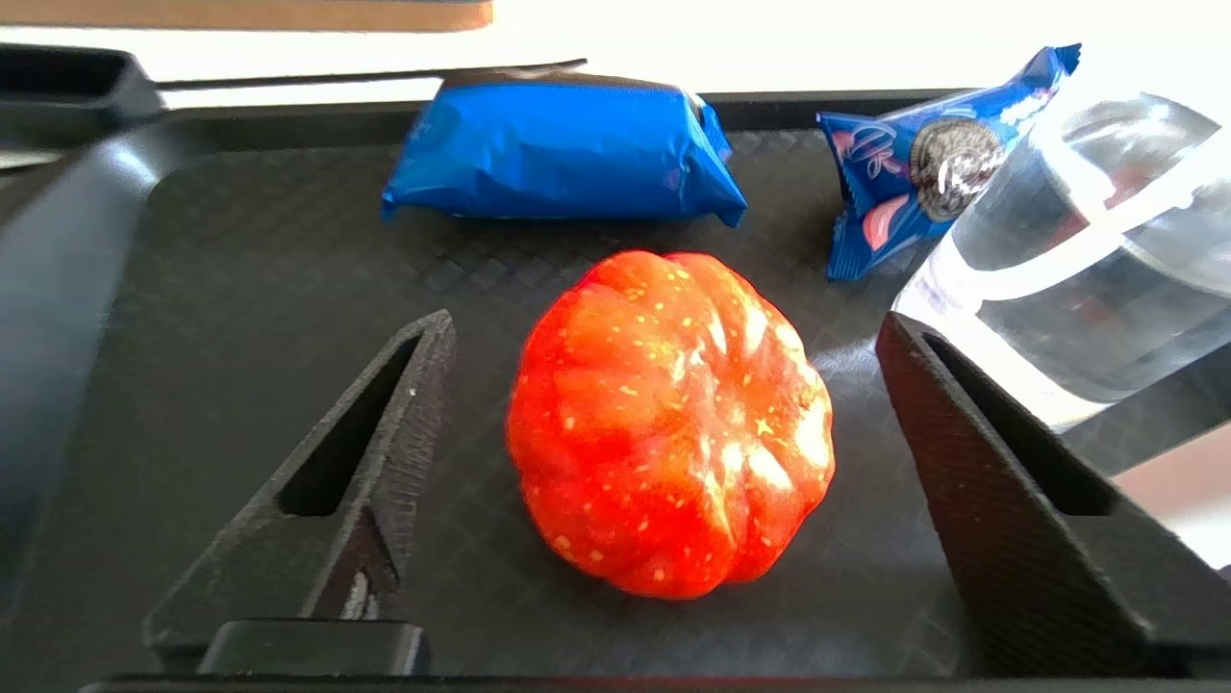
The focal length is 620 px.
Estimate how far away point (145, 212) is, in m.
0.22
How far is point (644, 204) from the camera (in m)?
0.21
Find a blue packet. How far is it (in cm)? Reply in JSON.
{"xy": [558, 145], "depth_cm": 19.5}
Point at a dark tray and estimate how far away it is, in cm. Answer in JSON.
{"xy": [212, 277], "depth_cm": 20.7}
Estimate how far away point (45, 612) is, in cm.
15.6
